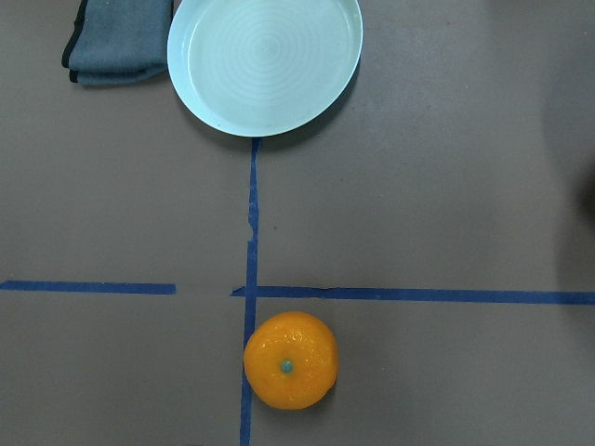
the spot at pixel (297,218) depth estimate: 39 cm
measured depth of the spot at pixel (295,370): 32 cm
measured distance the spot at pixel (295,370) to the spot at pixel (563,302): 22 cm
the spot at pixel (341,256) z distance from camera: 38 cm
camera-to-spot at pixel (183,89) distance: 41 cm
